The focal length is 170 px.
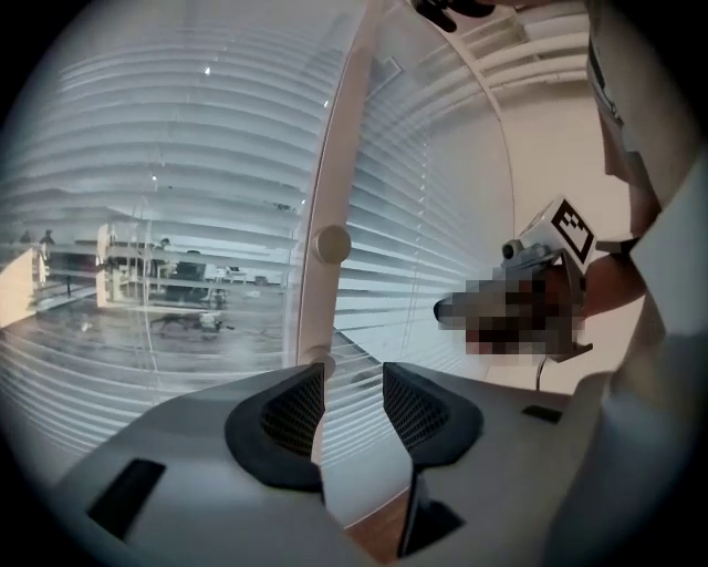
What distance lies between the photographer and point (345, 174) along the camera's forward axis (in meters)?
0.14

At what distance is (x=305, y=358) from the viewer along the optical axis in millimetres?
135

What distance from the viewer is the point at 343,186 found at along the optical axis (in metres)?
0.14

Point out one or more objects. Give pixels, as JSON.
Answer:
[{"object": "round knob", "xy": [333, 245]}]

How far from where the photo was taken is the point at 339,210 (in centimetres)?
13.8
